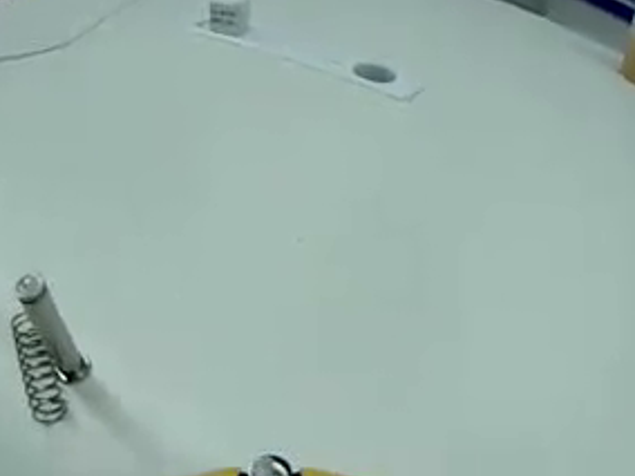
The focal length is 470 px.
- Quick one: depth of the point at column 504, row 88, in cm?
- 45 cm
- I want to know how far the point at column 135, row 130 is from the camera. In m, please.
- 0.31 m
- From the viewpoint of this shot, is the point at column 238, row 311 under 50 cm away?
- Yes
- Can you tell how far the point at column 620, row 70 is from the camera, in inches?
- 24 in
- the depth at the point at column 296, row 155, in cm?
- 31 cm
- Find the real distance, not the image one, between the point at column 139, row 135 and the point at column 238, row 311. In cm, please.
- 17 cm
